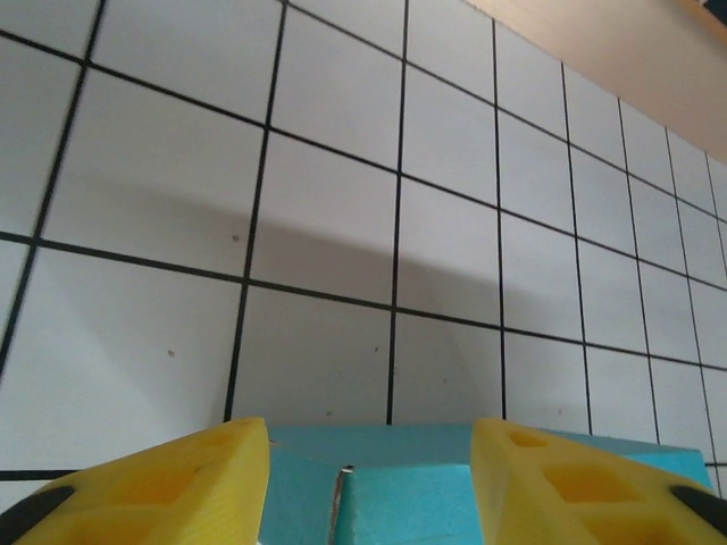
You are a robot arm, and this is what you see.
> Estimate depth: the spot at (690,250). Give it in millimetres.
528 mm.
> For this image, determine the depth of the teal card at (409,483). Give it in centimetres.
13.4 cm.
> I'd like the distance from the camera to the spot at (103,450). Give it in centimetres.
20.3 cm.
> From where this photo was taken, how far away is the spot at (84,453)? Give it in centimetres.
19.9 cm.
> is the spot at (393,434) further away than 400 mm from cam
No.
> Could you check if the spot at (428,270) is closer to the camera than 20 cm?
No.
